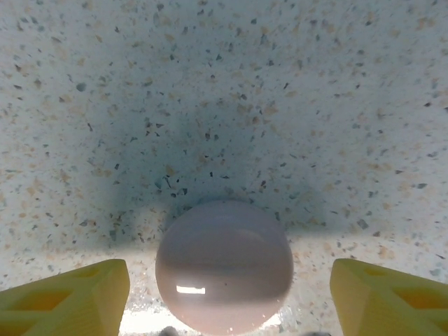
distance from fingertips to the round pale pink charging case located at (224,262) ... 0.2 inches.
